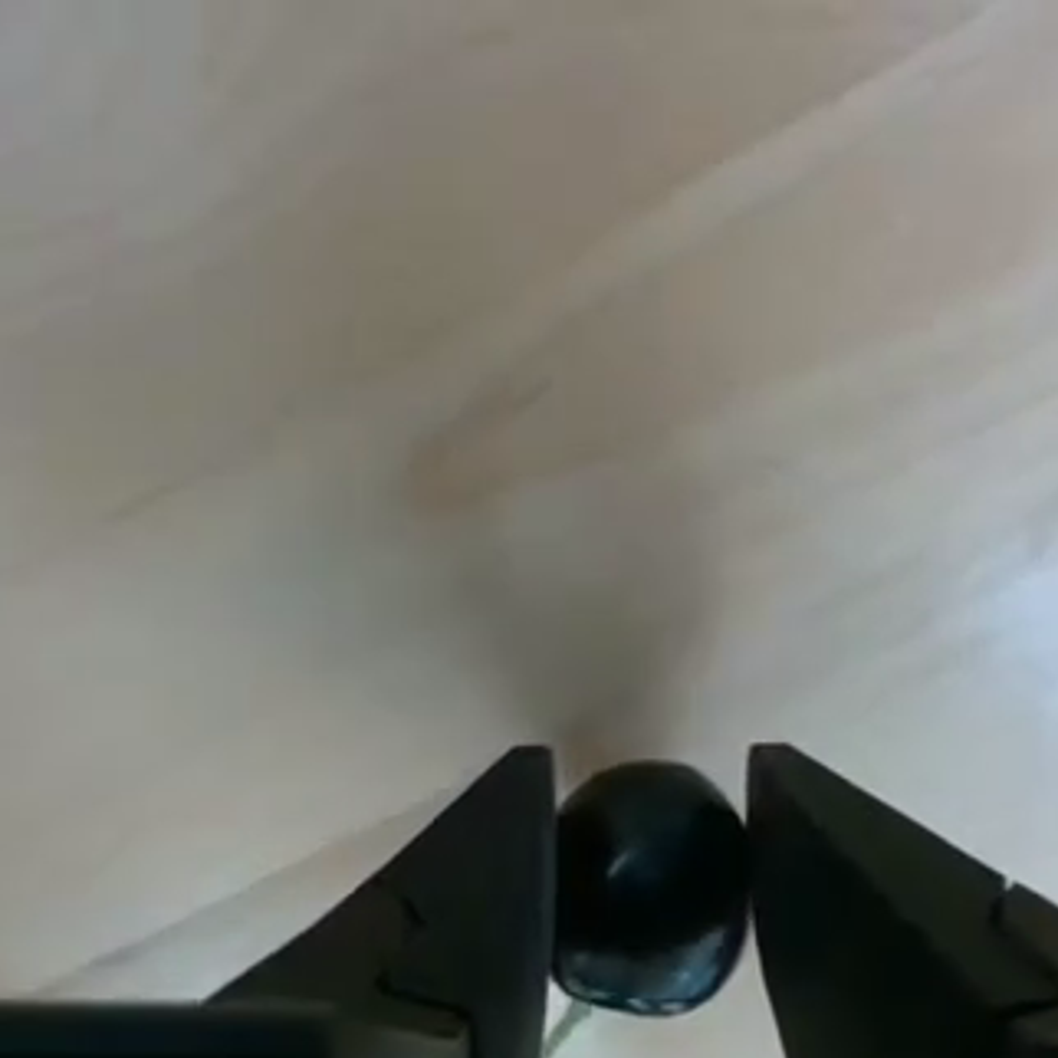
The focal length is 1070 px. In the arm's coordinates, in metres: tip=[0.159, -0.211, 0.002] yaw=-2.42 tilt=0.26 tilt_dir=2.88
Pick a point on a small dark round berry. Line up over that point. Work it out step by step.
Small dark round berry: pixel (648, 888)
Where the gripper would land: (620, 788)
Offset right in the picture ≈ 0.001 m
Offset up in the picture ≈ -0.002 m
Picture right, in the arm's axes = (cos(yaw), sin(yaw)) = (cos(-2.42), sin(-2.42)) = (-0.751, -0.661)
Picture up, in the arm's axes = (-sin(yaw), cos(yaw)) = (0.661, -0.751)
Move = offset right · picture right + offset up · picture up = 0.001 · (-0.751, -0.661) + (-0.002) · (0.661, -0.751) = (-0.002, 0.001) m
New position = tip + move = (0.159, -0.211) + (-0.002, 0.001) = (0.157, -0.210) m
Distance to move = √((-0.002)² + 0.001²) = 0.002 m
Already lined up (within 0.02 m)? 0.002 < 0.02, so yes
